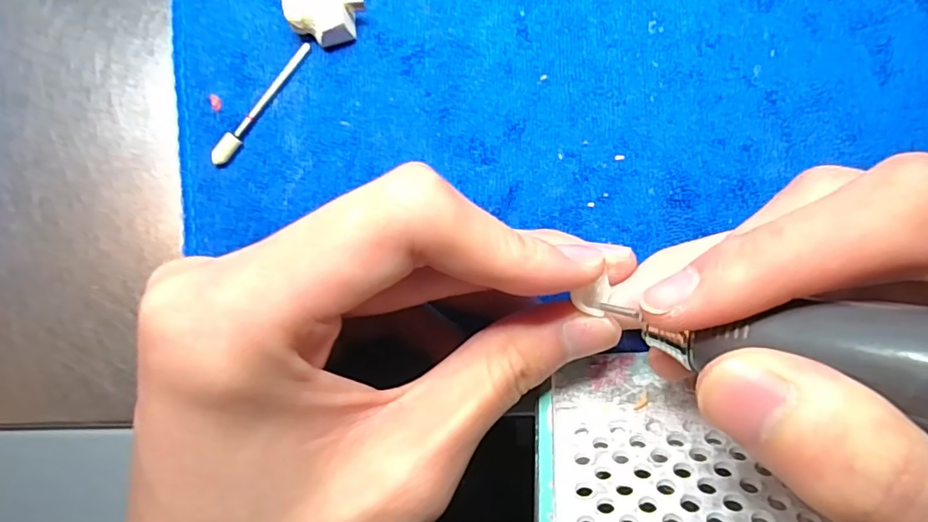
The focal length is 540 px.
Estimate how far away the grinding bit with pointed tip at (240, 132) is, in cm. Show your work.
Edges: (311, 43), (213, 165)
Physical size ~ 5.0 cm
Size in the image = sqrt((311 - 213)**2 + (165 - 43)**2) = 156 px
Depth = focal length * physical size / size in the image = 540 * 5.0 / 156 = 17.3 cm
